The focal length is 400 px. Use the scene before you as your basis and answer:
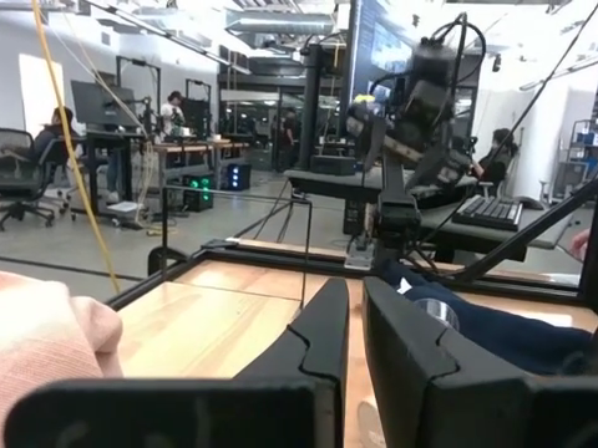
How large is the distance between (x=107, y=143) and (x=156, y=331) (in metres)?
4.848

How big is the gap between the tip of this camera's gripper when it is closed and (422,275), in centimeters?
70.1

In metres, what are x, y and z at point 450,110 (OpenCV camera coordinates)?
(0.198, -0.149, 0.519)

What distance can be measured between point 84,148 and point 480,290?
15.631ft

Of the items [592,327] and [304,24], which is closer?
[592,327]

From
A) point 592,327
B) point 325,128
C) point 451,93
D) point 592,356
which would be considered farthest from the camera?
point 325,128

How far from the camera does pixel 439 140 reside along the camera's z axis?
53.5cm

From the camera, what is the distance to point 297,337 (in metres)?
0.071

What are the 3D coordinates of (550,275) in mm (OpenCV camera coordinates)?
(526, 108, 815)

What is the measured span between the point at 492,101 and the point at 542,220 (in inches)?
195.04

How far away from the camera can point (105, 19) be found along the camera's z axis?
5.279 m

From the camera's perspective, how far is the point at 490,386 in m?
0.043

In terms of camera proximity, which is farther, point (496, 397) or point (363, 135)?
point (363, 135)

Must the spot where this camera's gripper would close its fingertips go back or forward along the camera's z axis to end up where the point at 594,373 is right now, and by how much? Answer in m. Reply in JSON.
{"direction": "forward", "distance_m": 0.245}

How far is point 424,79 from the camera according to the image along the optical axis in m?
0.543

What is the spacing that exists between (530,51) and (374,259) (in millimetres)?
5344

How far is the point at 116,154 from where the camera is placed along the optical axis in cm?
480.5

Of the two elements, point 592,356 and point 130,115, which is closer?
point 592,356

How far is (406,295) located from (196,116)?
533.6cm

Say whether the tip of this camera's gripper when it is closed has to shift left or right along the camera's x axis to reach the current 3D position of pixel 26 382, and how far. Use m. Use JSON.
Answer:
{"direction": "left", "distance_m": 0.087}

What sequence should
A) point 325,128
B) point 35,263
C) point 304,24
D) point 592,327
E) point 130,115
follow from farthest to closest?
point 304,24 → point 130,115 → point 35,263 → point 325,128 → point 592,327

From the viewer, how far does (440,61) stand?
53.0 cm

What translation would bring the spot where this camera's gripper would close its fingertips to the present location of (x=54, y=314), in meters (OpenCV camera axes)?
(-0.091, 0.008, 0.018)

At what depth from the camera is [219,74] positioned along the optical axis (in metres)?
5.703

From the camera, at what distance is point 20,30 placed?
17.475 ft

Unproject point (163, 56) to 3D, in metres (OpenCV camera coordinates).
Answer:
(-1.806, -2.247, 5.497)

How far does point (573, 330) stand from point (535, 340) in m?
0.049
